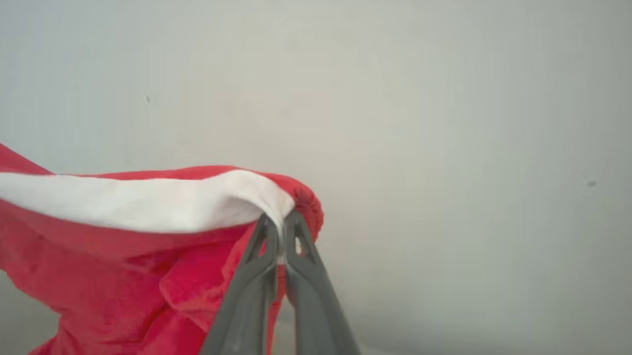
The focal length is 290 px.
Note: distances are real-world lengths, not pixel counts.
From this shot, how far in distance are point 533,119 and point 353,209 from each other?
21.1 centimetres

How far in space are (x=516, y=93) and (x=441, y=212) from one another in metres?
0.144

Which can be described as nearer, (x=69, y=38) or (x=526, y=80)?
(x=526, y=80)

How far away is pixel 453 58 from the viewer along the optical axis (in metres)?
0.299

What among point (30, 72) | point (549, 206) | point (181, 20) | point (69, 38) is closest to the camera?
point (549, 206)

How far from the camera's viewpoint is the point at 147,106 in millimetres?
430

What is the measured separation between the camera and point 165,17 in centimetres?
36.6

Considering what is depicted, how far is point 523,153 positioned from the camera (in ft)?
1.010

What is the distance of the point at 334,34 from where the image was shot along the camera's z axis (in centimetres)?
31.9

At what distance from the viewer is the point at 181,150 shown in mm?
441

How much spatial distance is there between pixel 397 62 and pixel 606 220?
0.267 metres

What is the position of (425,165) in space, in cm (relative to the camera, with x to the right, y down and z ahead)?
(12.2, -1.3, 34.1)

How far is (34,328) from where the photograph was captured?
13.32 inches

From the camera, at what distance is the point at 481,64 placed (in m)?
0.293

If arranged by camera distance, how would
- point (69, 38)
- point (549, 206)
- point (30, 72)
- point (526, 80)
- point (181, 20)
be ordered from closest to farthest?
1. point (526, 80)
2. point (549, 206)
3. point (181, 20)
4. point (69, 38)
5. point (30, 72)

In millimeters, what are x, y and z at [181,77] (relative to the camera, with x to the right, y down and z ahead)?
(-187, -139, 392)

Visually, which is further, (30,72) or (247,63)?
(30,72)

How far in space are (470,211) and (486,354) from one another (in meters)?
0.236

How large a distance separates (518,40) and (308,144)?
23.2cm

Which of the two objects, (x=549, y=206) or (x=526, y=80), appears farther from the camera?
(x=549, y=206)

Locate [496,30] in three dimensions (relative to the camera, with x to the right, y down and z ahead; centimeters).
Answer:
(16.5, -13.5, 28.1)

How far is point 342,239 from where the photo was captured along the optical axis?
1.366 ft

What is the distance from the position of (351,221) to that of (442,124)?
0.163 metres
